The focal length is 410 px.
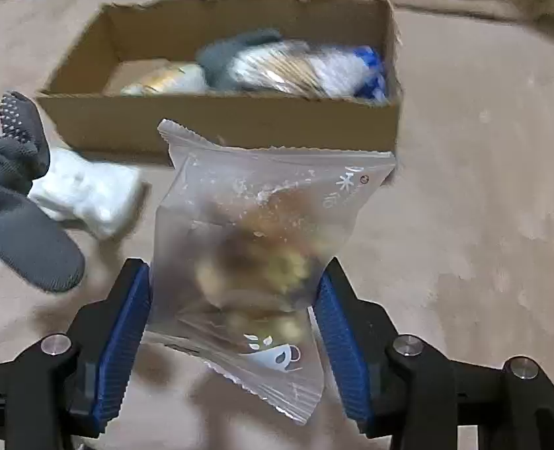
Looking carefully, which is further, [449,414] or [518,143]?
[518,143]

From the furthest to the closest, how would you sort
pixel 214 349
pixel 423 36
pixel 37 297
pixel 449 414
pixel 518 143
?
pixel 423 36 → pixel 518 143 → pixel 37 297 → pixel 214 349 → pixel 449 414

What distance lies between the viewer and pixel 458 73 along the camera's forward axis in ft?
1.046

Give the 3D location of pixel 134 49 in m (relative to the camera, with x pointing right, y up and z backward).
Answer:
(-0.132, 0.162, -0.336)

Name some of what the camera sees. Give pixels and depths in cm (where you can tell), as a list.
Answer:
- clear snack packet (263, 244)
- white sock (88, 190): 24.3 cm
- open cardboard box (237, 123): 24.1 cm

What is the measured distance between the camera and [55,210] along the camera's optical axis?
25.5cm

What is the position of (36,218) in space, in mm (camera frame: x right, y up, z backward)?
(-86, 0, -129)

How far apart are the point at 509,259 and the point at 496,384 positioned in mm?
183

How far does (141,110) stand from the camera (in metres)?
0.244

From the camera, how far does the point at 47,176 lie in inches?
9.87

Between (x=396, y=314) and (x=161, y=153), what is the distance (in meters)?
0.194

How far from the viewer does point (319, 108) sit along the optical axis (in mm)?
219

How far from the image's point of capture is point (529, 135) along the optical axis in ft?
0.901

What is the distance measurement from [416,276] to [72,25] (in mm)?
478

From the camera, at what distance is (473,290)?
0.731ft

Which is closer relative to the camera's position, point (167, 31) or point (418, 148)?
point (418, 148)

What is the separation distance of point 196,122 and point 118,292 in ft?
0.556

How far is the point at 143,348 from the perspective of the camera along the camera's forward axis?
229 mm
